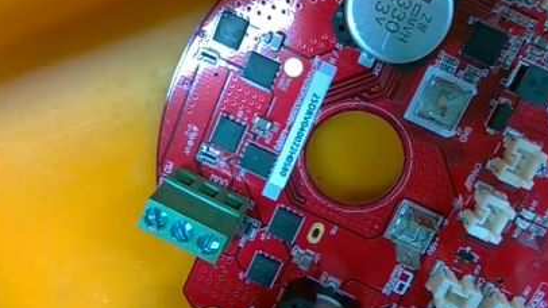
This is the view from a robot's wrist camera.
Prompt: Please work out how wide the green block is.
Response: 1.5 centimeters

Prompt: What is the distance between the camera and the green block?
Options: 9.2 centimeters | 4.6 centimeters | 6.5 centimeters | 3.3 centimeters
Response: 9.2 centimeters

